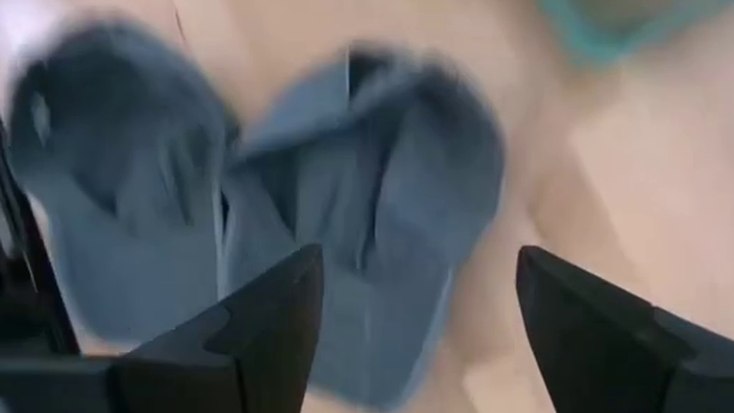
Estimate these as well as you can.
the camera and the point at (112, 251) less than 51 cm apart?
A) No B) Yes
B) Yes

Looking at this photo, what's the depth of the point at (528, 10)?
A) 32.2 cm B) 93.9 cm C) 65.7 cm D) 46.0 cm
A) 32.2 cm

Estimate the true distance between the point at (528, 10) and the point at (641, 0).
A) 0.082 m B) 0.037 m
A) 0.082 m

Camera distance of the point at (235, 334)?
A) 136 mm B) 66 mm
B) 66 mm

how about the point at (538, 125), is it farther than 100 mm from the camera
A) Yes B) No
A) Yes

